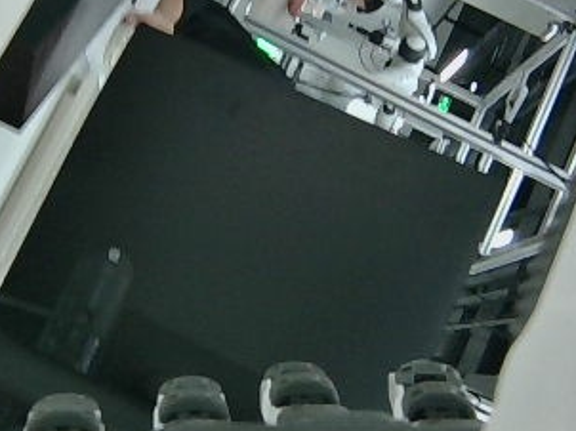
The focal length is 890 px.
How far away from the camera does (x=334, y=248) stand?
0.661m

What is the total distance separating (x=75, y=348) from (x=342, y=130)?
10.15 inches

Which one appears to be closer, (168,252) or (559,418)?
(559,418)

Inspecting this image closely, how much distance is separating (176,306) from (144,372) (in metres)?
0.054

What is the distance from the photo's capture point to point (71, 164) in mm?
679

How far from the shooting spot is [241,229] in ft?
2.178

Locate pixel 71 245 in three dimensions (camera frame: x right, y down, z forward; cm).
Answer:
(-16.5, 2.3, 66.8)

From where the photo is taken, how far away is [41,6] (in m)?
0.583

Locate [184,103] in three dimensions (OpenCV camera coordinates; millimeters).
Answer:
(-81, -87, 680)

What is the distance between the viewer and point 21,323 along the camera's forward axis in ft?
2.167

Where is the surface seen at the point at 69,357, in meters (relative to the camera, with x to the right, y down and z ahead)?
(-0.163, 0.106, 0.656)

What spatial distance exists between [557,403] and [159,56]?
0.636 m

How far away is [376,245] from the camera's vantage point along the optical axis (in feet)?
2.168

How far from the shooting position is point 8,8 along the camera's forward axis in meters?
0.467

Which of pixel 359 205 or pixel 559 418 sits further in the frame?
pixel 359 205

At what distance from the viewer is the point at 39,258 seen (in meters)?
0.668

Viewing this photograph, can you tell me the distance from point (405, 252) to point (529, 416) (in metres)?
0.580

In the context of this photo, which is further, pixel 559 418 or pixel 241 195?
pixel 241 195

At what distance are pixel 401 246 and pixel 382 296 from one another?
0.128 feet

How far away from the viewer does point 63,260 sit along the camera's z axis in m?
0.667

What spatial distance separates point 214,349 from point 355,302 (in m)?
0.109
